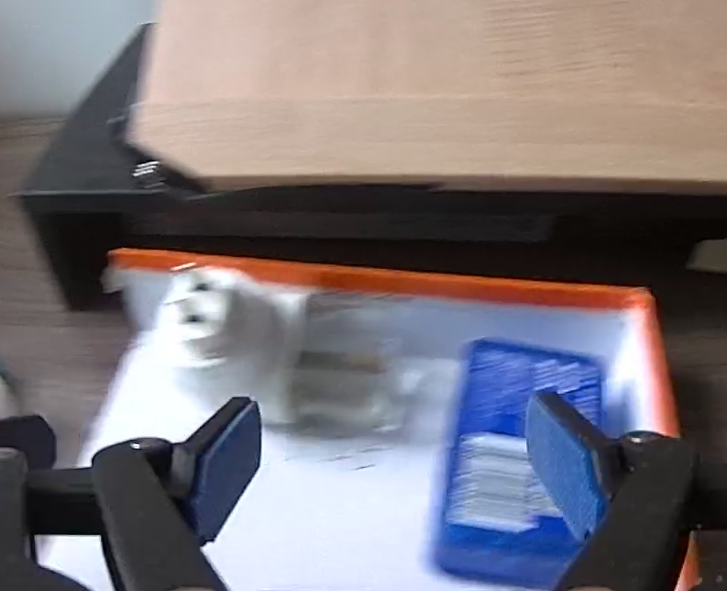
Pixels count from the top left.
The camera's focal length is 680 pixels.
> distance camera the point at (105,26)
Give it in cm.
44.3 centimetres
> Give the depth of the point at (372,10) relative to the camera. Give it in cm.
28.0 centimetres
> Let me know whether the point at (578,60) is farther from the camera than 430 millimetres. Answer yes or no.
no
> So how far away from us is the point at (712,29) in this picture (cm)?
26.9 centimetres
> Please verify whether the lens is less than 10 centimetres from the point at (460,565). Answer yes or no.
no
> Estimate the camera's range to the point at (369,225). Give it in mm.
354 millimetres
